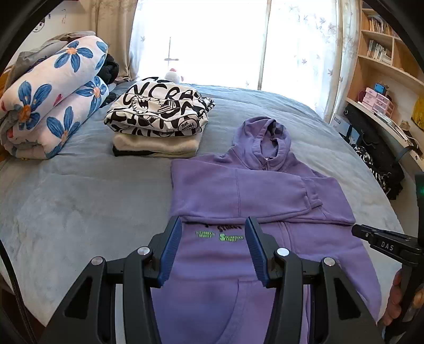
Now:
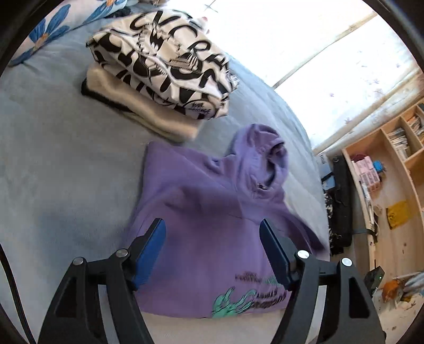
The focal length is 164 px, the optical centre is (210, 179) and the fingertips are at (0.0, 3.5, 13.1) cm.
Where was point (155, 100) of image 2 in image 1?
[162, 136]
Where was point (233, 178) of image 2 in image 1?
[242, 160]
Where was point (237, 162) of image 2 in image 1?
[240, 149]
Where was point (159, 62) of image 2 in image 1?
[151, 114]
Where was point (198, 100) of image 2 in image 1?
[183, 122]
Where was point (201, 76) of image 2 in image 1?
[180, 109]
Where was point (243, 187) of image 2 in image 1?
[254, 164]
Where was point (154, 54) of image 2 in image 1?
[146, 111]
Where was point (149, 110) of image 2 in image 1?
[162, 144]
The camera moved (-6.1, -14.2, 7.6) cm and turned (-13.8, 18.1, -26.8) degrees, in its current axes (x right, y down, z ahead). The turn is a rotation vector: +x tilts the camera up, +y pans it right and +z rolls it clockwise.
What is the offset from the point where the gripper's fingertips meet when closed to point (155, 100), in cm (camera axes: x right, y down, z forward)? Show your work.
Same point in image 1: (162, 136)
Lens distortion: large, but it has little effect on this depth
Without the rotation = (162, 136) rotated by (13.8, -18.1, 26.8) degrees = (133, 44)
Parallax in y = 44 - 100 = -56 px
Pixels from centre = 44 - 179 = -135 px
Depth = (focal length × move down - pixels from centre × move ahead) / parallax = (164 × (-14.2) - (-135) × 7.6) / (-56) = (-2328.8 - (-1026)) / (-56) = -1302.8 / (-56) = 23.3 cm
Right of the camera ≈ -8.9 cm
Down from the camera ≈ -12.9 cm
Offset = (right, down, depth) - fingertips = (-8.9, -12.9, 23.3) - (0.0, 3.5, 13.1) = (-8.9, -16.4, 10.2) cm
Would closing now pinch that exact spot? no
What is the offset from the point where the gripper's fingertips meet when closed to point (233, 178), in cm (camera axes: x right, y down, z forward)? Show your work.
Same point in image 1: (242, 160)
Lens distortion: small
Without the rotation = (242, 160) rotated by (13.8, -18.1, 26.8) degrees = (206, 125)
Parallax in y = 125 - 178 = -53 px
Pixels from centre = 125 - 179 = -54 px
Depth = (focal length × move down - pixels from centre × move ahead) / parallax = (164 × (-14.2) - (-54) × 7.6) / (-53) = (-2328.8 - (-410.4)) / (-53) = -1918.4 / (-53) = 36.2 cm
Right of the camera = (x - centre x) × depth / focal length = (233 - 210) × 36.2 / 164 = 5.1 cm
Down from the camera = (y - centre y) × depth / focal length = (178 - 179) × 36.2 / 164 = -0.2 cm
Offset = (right, down, depth) - fingertips = (5.1, -0.2, 36.2) - (0.0, 3.5, 13.1) = (5.1, -3.7, 23.1) cm
Would closing now pinch that exact spot? no
